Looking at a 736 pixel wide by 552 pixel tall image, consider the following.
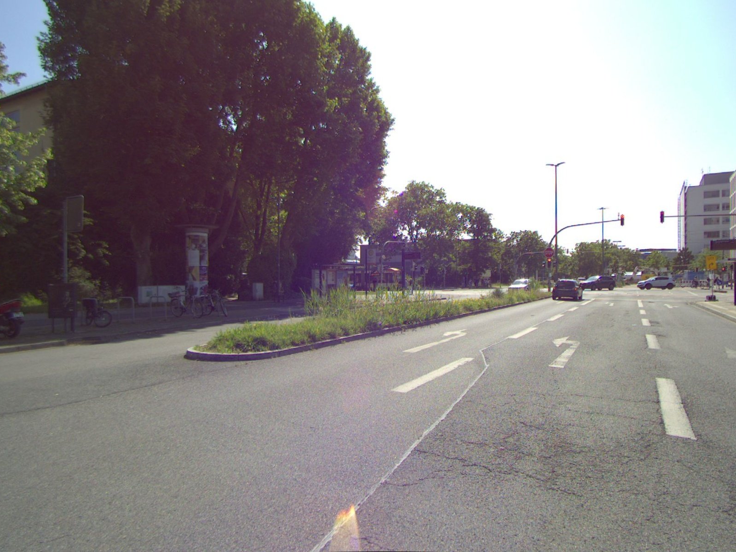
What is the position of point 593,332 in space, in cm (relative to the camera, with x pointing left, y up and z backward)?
(-608, -146, -1196)

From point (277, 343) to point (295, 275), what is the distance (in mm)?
33130

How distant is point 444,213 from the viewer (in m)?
77.1

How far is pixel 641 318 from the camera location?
16.2m

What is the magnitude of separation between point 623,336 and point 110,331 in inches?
529

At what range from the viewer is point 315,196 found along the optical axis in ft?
113

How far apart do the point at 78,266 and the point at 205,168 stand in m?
8.89

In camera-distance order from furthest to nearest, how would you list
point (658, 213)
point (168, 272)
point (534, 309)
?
point (658, 213) → point (168, 272) → point (534, 309)

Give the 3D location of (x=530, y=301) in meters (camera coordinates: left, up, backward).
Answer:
(-9.18, -1.38, -25.19)

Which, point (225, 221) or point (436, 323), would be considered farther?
point (225, 221)

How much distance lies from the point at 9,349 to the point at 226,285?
23.3m

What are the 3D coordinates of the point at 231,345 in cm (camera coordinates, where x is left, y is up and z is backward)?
(249, -123, -837)

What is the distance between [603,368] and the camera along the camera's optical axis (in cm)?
722

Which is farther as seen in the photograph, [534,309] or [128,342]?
[534,309]

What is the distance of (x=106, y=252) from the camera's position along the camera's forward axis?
91.6ft

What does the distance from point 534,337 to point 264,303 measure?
16.4 m

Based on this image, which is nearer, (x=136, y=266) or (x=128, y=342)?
(x=128, y=342)

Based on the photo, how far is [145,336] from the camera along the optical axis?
11.7 m

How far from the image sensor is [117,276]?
97.8 feet

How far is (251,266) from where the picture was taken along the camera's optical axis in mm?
31033

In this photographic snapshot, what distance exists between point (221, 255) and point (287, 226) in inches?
324

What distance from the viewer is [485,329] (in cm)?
1226

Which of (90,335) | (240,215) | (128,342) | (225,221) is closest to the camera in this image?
(128,342)
